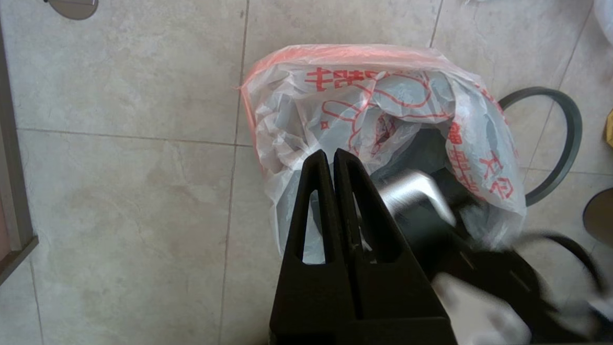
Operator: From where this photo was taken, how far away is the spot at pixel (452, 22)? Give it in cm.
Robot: 56.2 cm.
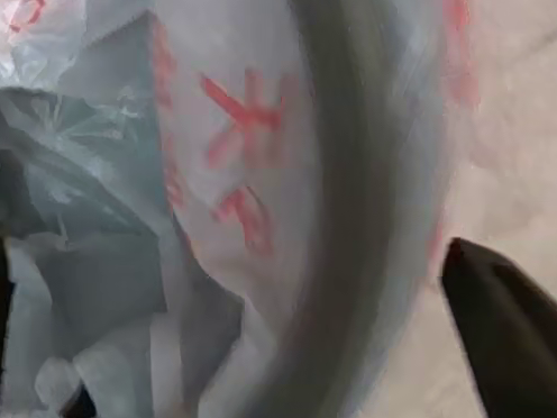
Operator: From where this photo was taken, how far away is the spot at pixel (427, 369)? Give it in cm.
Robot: 47.7 cm.
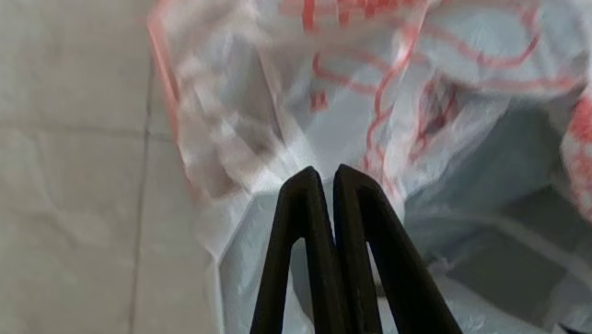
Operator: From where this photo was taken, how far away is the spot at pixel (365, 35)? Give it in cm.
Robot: 25.1 cm.
